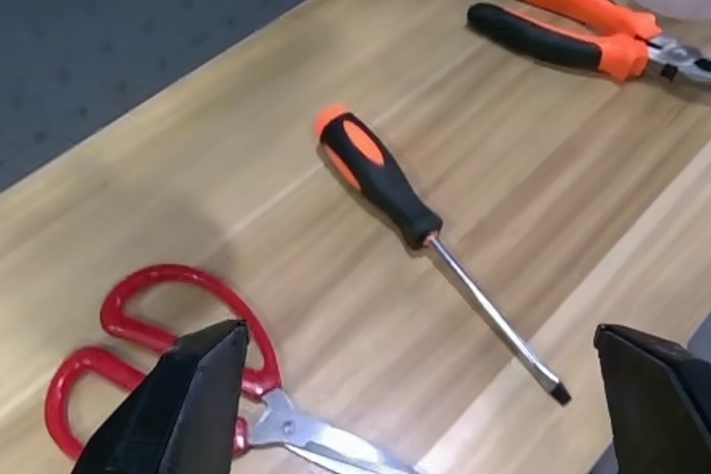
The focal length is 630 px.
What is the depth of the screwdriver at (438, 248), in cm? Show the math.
True size ≈ 18.5 cm
Edges: (321, 113), (569, 401)
Apparent size = √((569 − 321)² + (401 − 113)²) = 380 px
Distance = focal length × true size ÷ apparent size = 630 × 18.5 ÷ 380 = 30.7 cm
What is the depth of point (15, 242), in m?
0.292
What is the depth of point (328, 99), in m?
0.341
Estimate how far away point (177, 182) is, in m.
0.312
